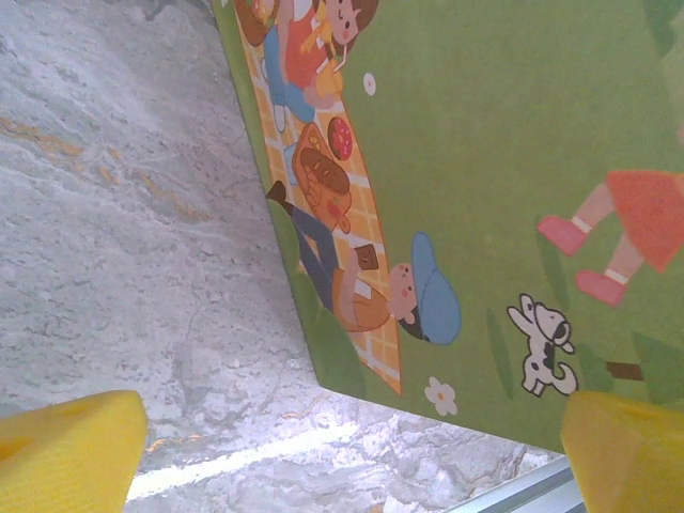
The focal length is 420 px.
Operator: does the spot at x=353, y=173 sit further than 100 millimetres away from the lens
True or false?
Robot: True
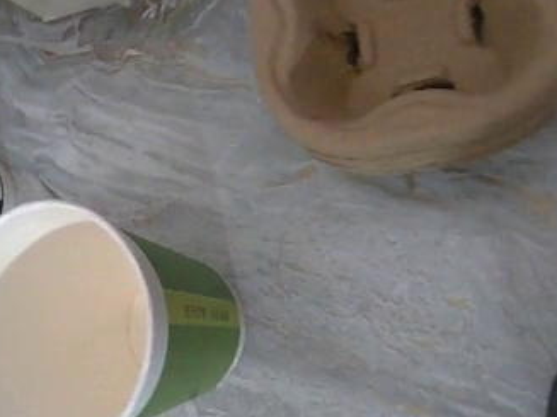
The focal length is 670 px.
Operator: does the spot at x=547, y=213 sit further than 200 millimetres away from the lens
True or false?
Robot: True
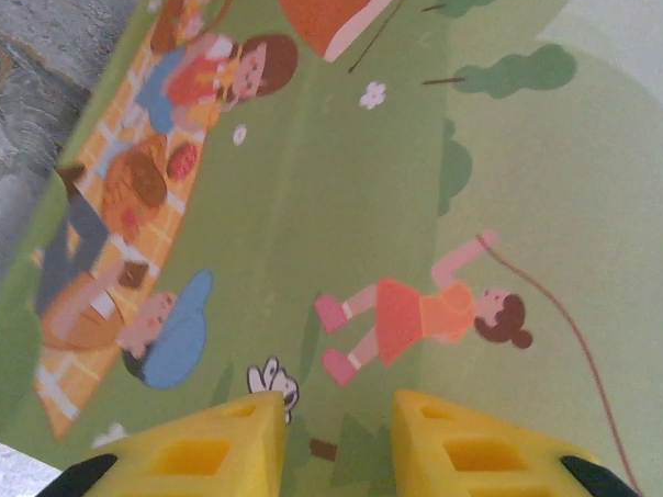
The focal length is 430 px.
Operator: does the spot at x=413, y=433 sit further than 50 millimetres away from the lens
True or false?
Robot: True
